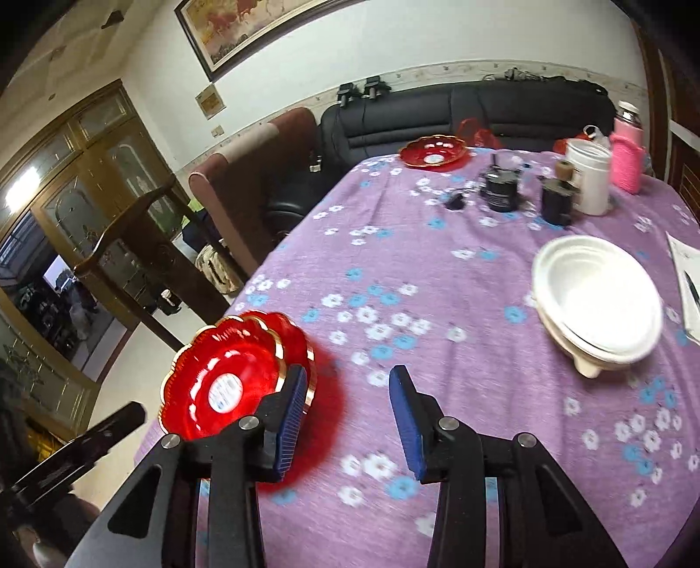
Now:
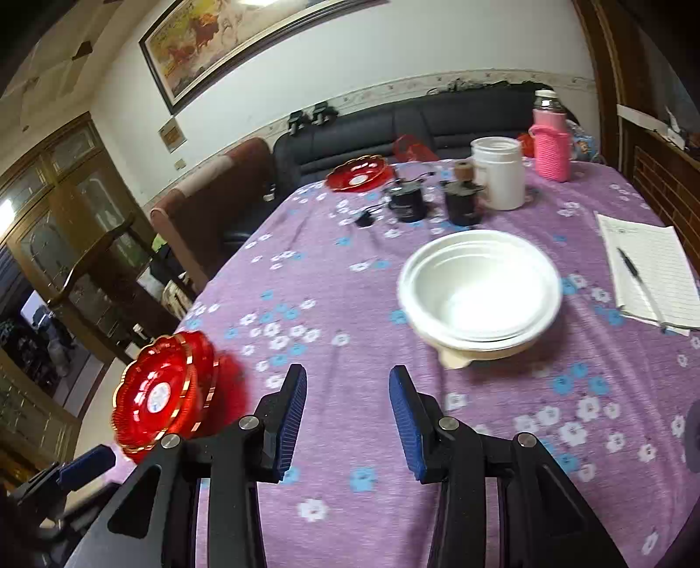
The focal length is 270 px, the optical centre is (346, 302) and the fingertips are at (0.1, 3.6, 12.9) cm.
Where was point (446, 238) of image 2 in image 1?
[567, 240]
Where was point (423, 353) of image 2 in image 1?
[546, 357]
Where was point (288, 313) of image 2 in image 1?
[385, 297]
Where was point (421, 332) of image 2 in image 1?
[562, 336]
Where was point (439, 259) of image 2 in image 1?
[562, 261]
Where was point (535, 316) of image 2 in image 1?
[647, 332]
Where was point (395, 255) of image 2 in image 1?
[500, 246]
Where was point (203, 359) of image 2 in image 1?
[295, 349]
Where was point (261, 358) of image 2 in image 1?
[357, 348]
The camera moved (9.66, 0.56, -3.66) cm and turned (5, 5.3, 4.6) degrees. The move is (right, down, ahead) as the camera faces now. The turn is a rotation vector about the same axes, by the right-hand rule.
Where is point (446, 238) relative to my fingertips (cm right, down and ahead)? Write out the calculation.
In image 1: (567, 240)
Lens distortion: too large to triangulate
Depth by eye ≈ 26.8 cm
Right of the camera ≈ 10.8 cm
Down from the camera ≈ -6.9 cm
From the fingertips = (right, down, depth) - fingertips = (10.8, -6.9, 26.8) - (0.1, 3.6, 12.9) = (10.7, -10.5, 13.9) cm
Between the fingers? no
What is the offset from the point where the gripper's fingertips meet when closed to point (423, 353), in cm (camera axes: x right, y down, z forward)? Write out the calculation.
In image 1: (546, 357)
Lens distortion: too large to triangulate
Depth by eye ≈ 24.7 cm
Right of the camera ≈ 7.4 cm
Down from the camera ≈ 4.9 cm
From the fingertips = (right, down, depth) - fingertips = (7.4, 4.9, 24.7) - (0.1, 3.6, 12.9) = (7.3, 1.3, 11.8) cm
Between the fingers? no
